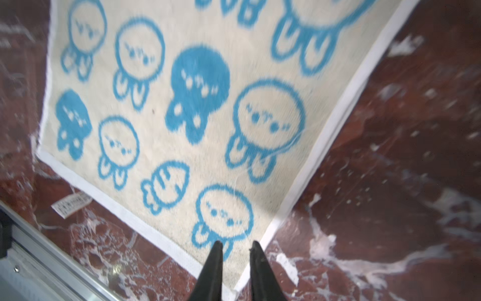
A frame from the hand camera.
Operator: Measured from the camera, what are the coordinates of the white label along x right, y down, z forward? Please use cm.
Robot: (-16.6, 5.1, 17.3)
